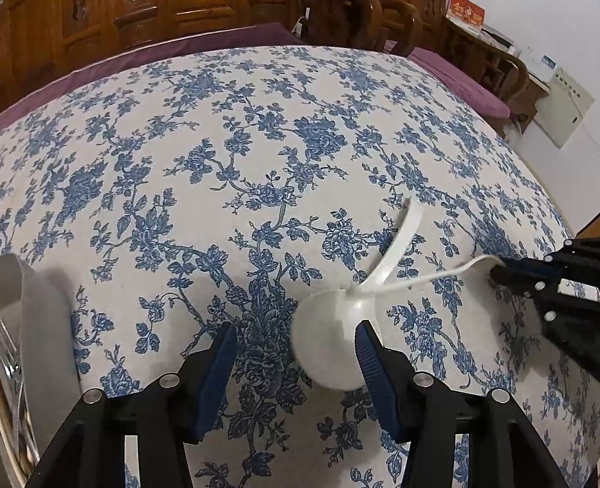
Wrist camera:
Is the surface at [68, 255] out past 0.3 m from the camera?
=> no
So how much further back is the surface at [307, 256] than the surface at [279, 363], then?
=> Roughly 0.039 m farther from the camera.
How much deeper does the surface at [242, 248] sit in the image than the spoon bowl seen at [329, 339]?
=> Estimated 0.036 m.
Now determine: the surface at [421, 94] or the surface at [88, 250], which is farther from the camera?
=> It's the surface at [421, 94].
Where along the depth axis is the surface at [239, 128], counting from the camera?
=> Roughly 0.245 m from the viewpoint.
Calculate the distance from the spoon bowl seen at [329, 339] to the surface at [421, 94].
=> 0.416 m
